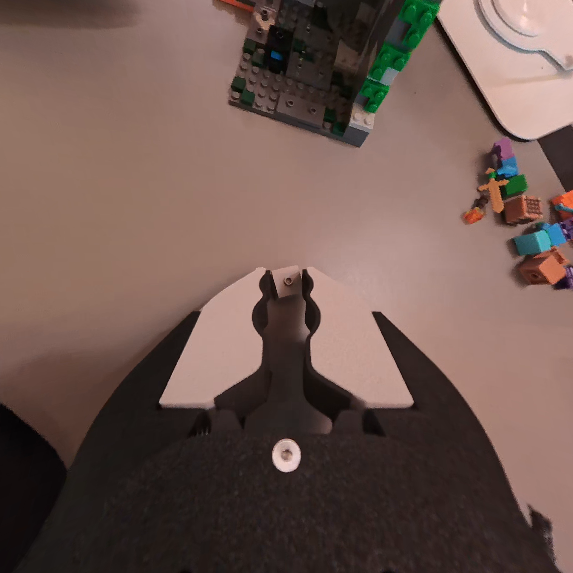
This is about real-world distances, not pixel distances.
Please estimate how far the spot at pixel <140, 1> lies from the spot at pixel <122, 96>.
7.4 centimeters

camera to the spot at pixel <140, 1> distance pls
16.2 centimeters

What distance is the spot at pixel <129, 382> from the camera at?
6.8 centimeters

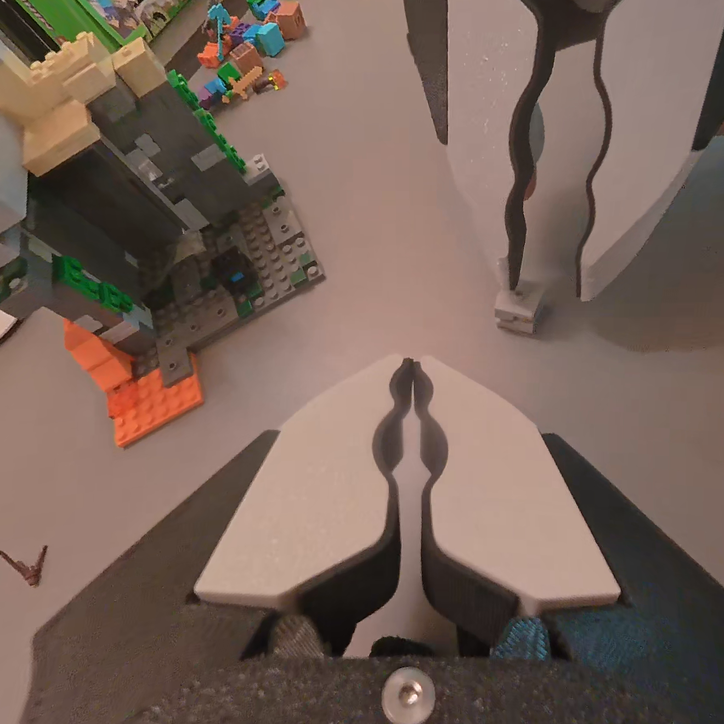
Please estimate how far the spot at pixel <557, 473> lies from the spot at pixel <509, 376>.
9.6 centimeters

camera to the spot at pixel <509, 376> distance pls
17.2 centimeters

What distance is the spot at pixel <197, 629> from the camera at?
5.9 centimeters

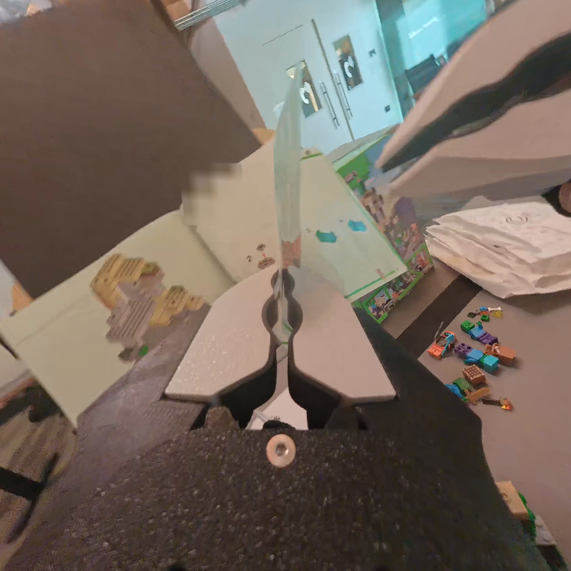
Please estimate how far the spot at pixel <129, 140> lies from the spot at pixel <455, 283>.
52.6 centimeters

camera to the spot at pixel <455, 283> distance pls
43.0 centimeters

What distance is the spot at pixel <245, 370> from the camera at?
7.0 centimeters

